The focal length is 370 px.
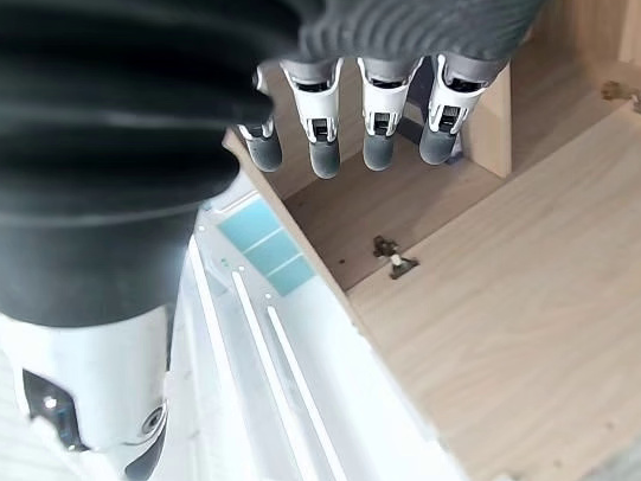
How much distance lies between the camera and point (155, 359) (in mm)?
112

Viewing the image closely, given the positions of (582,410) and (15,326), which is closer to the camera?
(15,326)

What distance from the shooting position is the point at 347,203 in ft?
2.599

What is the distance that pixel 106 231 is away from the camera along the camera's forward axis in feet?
0.215

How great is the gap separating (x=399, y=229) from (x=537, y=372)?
31.9 centimetres

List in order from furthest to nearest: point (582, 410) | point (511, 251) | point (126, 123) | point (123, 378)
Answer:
1. point (511, 251)
2. point (582, 410)
3. point (123, 378)
4. point (126, 123)

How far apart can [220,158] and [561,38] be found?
1.076 m

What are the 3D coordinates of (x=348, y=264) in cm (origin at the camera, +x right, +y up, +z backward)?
(5.3, -4.7, -71.4)

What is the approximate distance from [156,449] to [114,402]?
0.051 m

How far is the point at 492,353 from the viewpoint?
0.598 m

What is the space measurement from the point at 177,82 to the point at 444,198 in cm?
73.0

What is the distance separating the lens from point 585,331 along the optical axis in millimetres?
586

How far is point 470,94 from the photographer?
13.6 cm

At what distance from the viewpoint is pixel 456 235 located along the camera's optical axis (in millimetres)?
689

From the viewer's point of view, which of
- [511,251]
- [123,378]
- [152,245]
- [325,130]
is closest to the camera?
[152,245]

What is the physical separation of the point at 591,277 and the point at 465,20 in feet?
2.238

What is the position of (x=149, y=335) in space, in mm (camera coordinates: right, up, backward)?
(-47, -26, -102)

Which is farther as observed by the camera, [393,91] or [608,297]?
[608,297]

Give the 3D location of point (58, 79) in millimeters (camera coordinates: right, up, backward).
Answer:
(-32, 19, -44)

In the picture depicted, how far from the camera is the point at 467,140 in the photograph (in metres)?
0.739

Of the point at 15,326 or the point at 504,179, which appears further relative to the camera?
the point at 504,179

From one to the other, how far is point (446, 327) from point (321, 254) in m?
0.263

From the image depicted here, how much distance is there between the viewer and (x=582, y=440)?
533mm
